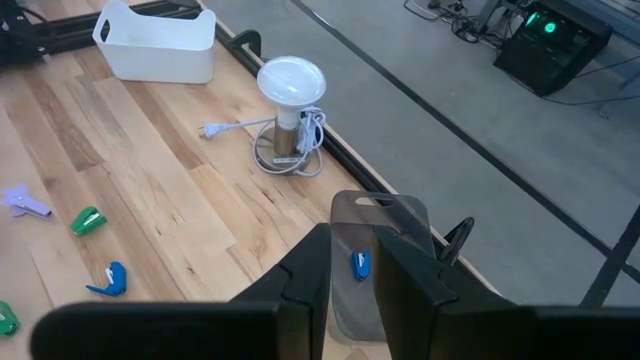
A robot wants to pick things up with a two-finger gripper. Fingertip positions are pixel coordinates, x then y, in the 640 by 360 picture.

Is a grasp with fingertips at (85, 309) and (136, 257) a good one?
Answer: Yes

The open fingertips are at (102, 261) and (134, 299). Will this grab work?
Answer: Yes

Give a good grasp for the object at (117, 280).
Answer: [[94, 315], [133, 250]]

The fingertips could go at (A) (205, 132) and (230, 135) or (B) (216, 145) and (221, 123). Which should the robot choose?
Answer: B

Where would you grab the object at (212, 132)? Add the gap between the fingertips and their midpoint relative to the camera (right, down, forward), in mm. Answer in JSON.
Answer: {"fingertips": [[216, 147], [222, 122]], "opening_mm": 58, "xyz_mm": [-178, -83, 572]}

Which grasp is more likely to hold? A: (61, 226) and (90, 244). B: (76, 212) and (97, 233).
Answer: B

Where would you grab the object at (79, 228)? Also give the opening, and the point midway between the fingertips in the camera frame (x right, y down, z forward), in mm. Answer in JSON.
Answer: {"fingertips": [[76, 212], [97, 233]], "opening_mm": 48, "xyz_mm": [-323, 57, 448]}

